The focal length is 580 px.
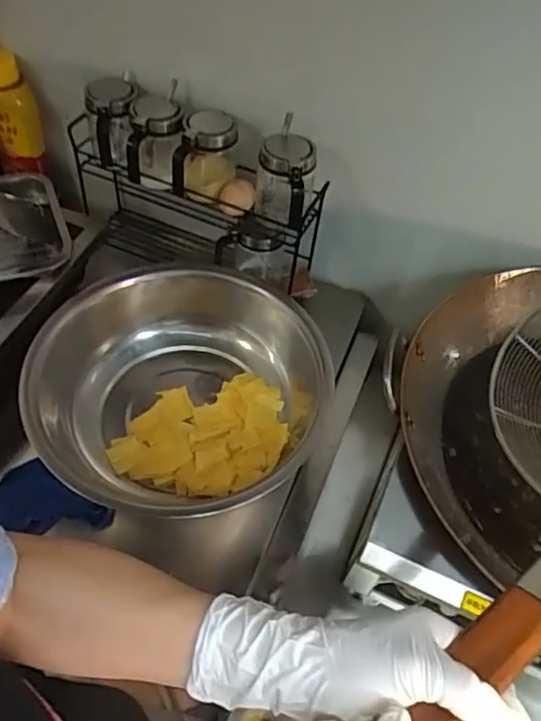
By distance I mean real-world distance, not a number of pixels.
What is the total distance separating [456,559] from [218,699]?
1.091ft

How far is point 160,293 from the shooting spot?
2.649 ft

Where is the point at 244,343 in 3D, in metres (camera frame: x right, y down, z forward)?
(-0.036, -0.024, 0.803)

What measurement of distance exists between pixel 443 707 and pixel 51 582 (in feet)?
0.772

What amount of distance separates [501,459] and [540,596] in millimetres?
319

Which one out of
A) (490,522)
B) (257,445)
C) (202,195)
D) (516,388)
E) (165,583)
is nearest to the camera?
(165,583)

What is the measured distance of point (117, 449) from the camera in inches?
28.56

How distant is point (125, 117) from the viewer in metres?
0.800

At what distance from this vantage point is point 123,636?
34.7 centimetres

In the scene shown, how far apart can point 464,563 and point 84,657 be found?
38.8 cm

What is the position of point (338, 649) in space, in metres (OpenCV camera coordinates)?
(0.037, 0.156, 0.313)

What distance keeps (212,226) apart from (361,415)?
0.386 metres

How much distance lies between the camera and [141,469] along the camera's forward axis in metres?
0.711

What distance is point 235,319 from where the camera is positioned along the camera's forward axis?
795 mm

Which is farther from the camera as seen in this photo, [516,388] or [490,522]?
[490,522]

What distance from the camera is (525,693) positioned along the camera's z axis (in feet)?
2.409

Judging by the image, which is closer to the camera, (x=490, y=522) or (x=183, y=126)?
(x=490, y=522)

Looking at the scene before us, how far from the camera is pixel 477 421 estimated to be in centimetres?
68.4

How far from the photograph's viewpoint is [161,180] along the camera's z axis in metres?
0.802

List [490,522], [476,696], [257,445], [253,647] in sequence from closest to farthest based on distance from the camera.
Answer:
[476,696] → [253,647] → [490,522] → [257,445]

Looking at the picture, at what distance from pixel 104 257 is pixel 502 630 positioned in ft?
2.706

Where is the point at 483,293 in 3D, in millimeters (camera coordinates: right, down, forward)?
(256, -81, 697)

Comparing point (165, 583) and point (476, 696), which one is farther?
point (165, 583)
